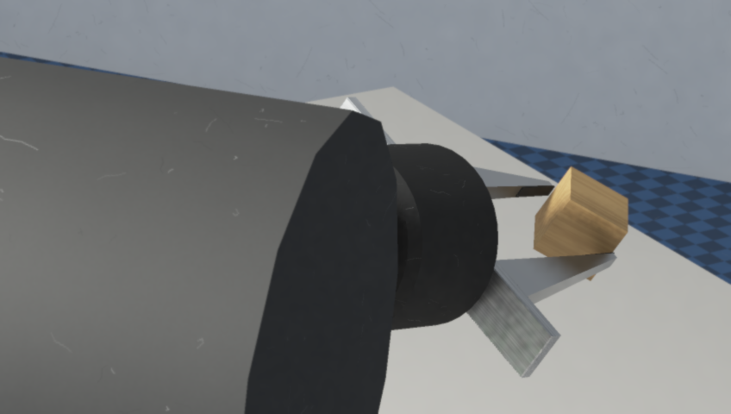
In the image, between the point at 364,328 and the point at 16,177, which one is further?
the point at 364,328

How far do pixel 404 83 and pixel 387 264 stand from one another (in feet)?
10.373

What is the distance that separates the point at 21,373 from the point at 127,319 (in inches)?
0.84

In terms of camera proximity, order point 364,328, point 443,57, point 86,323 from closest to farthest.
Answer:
point 86,323, point 364,328, point 443,57

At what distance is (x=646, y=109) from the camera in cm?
358.0

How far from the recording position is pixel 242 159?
1.549ft

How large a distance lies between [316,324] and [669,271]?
1.114 meters

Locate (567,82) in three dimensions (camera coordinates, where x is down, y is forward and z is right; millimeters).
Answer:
(-169, 3607, 275)

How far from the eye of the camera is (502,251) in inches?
63.12

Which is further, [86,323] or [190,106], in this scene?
[190,106]

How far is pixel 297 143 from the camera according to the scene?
0.476 m

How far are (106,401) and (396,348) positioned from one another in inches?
40.02

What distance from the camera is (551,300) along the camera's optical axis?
1.542m

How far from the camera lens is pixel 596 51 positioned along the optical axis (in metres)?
3.575

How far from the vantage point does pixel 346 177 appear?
19.51 inches

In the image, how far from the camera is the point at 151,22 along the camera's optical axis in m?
3.802

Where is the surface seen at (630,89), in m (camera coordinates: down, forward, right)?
(-0.159, 3.578, 0.358)

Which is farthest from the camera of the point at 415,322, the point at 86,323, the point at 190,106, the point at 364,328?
the point at 415,322

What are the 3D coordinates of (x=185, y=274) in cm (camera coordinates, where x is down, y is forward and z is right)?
(1.2, 45.9, -3.1)

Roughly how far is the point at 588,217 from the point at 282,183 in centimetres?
62.7

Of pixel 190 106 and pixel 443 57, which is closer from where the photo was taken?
pixel 190 106

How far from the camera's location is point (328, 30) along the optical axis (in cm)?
370.7

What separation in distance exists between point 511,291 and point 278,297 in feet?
1.788
